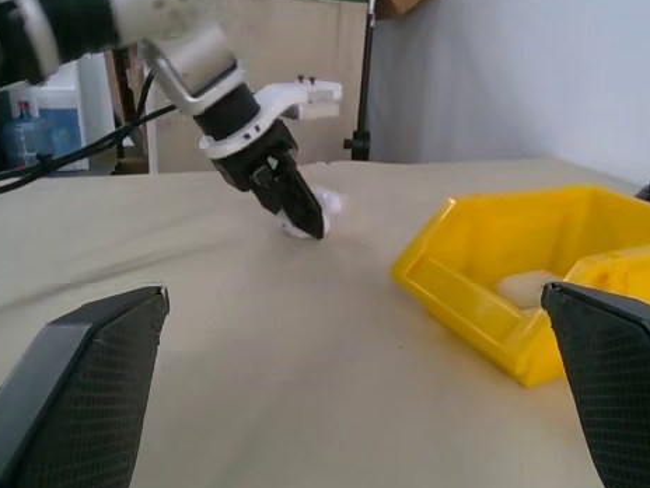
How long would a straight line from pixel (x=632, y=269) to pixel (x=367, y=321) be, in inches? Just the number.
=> 6.6
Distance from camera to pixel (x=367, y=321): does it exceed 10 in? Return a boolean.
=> true
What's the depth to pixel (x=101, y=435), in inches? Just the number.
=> 2.8
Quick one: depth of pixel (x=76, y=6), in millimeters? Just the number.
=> 322
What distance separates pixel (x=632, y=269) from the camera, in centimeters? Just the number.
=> 29.3
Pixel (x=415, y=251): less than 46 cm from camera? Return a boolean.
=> true
